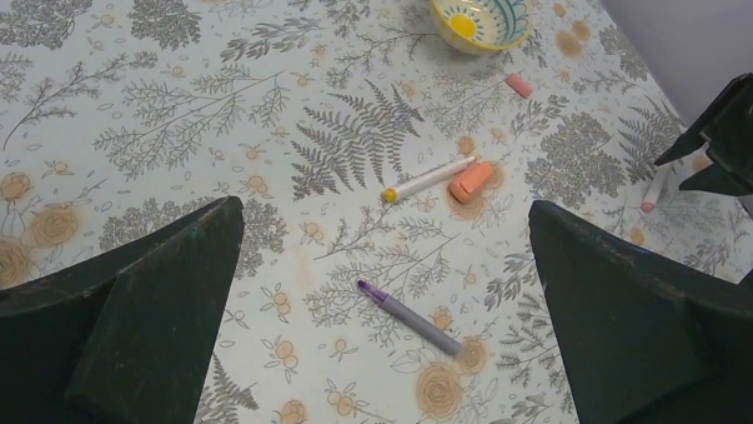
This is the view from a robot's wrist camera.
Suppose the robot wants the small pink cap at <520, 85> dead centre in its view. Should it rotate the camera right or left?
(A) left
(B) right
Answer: B
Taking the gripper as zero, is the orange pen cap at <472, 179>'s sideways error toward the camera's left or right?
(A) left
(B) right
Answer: B
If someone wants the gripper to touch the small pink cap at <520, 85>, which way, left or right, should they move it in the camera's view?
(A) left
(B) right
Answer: B
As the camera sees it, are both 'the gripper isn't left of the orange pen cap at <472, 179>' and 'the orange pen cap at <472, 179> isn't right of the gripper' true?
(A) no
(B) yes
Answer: A
